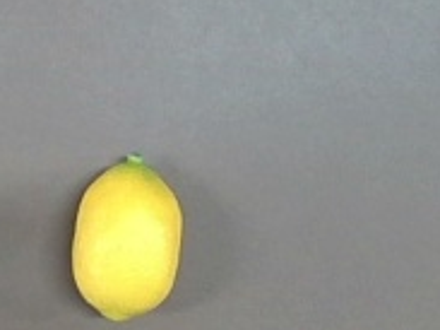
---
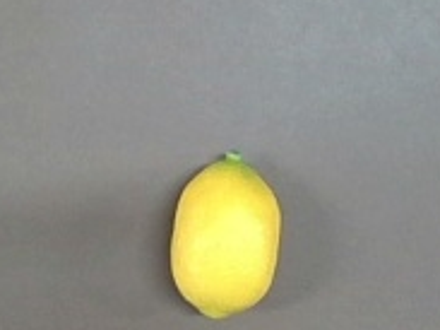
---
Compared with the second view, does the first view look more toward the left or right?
Right
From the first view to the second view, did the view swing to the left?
Yes
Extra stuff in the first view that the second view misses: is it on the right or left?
Right
